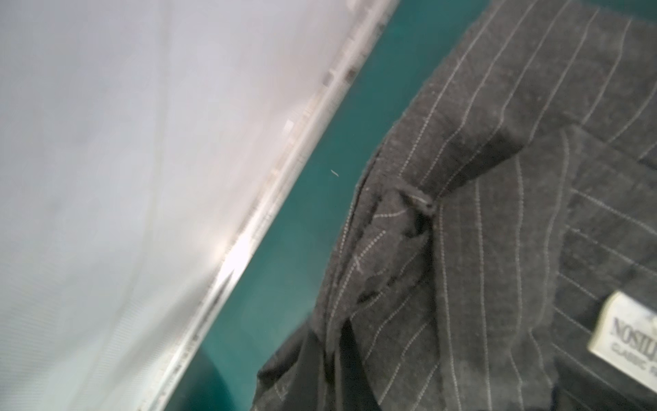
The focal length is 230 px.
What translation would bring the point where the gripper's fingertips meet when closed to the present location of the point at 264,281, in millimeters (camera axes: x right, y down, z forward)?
(-48, 9, 89)

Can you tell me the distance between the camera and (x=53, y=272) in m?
0.121

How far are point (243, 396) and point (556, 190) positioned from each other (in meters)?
0.236

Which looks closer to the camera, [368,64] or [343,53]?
[368,64]

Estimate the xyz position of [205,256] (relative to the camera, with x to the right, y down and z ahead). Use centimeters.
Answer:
(-11.3, 4.9, 21.5)

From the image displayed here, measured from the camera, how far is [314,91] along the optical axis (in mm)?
194

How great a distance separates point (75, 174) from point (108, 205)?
24mm

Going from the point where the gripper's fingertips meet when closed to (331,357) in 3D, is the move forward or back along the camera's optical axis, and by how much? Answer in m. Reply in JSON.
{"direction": "back", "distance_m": 0.018}

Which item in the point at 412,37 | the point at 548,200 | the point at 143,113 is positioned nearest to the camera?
the point at 548,200

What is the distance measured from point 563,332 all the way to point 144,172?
211 millimetres

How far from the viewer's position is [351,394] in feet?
0.199

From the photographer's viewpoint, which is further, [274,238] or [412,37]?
[274,238]

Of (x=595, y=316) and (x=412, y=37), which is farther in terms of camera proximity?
(x=412, y=37)

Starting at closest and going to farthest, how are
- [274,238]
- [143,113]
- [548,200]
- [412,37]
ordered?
[548,200] → [143,113] → [412,37] → [274,238]

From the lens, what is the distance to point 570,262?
9.1cm

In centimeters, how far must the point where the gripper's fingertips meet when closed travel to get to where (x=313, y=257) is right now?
7.5

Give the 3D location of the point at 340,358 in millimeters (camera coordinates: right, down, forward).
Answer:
(5, 47, 74)

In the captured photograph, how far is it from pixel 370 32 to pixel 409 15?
0.085 feet

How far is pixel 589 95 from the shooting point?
0.292 feet

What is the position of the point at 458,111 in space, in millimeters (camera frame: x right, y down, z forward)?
(59, -37, 102)

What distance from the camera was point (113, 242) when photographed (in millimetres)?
137

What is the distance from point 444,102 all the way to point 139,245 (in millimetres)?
196

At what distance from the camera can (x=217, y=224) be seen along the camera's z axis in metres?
0.203

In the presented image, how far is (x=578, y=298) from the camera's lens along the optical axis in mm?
92

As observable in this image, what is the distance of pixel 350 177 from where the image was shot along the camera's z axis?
160mm

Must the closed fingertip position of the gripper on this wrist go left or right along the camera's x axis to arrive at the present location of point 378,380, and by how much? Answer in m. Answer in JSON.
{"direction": "right", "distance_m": 0.025}

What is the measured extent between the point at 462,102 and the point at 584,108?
0.139ft
